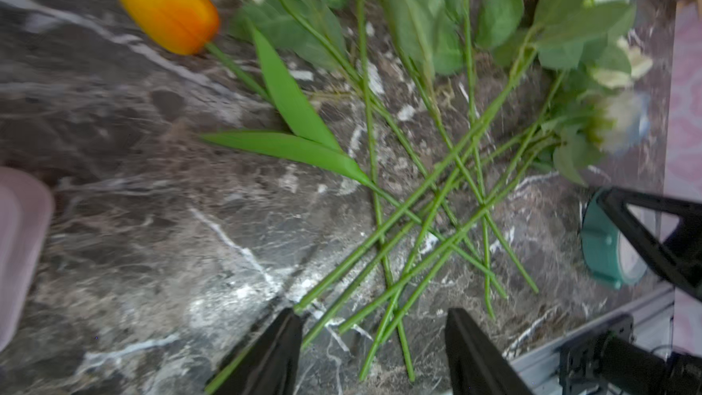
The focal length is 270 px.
Operator: left shift needed to align gripper with the small orange tulip? Answer yes or no.
Robot: yes
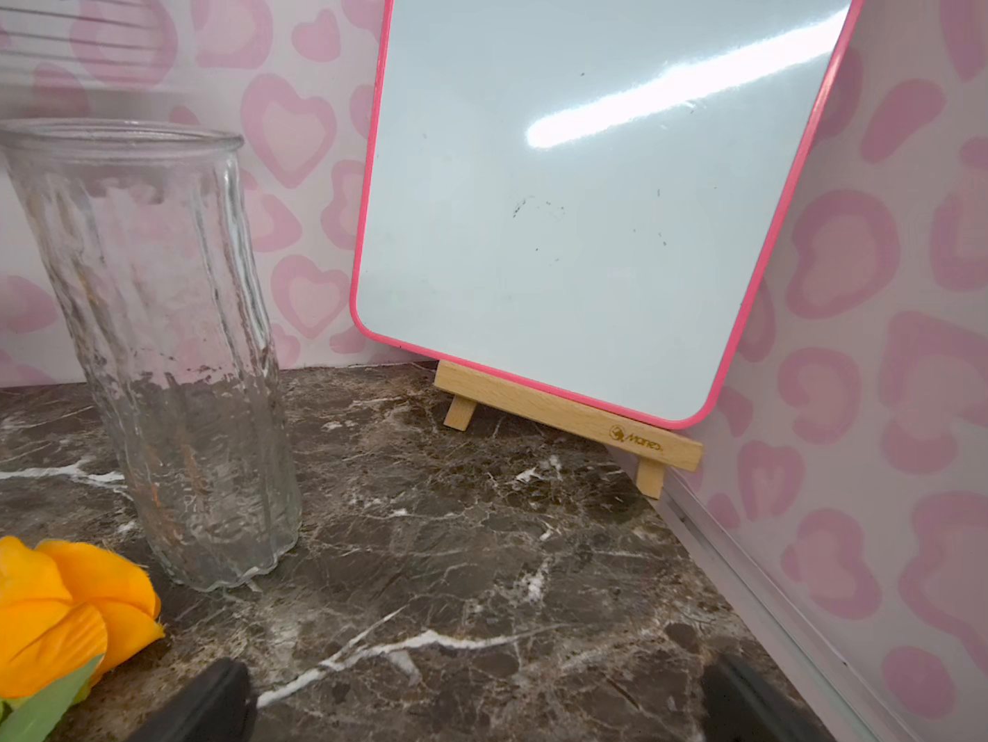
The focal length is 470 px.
Operator: left shift needed to align gripper with the bare wood easel? Answer yes or no.
Robot: no
